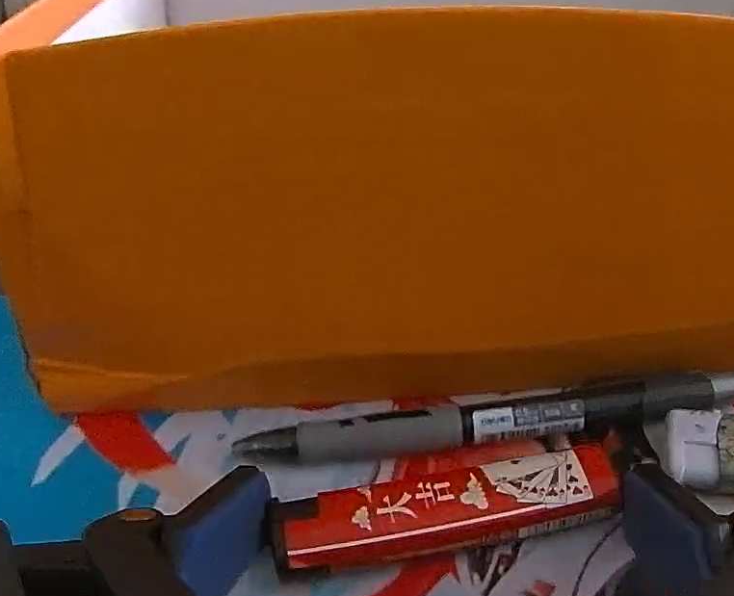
From where the picture was taken, point (516,178) is about 14.5 cm away.
In terms of distance to the camera, between point (689,217) and point (505,15) the larger belongs to point (689,217).
Compared with point (641,193), point (418,343) is farther from the lens by 2.4 cm.
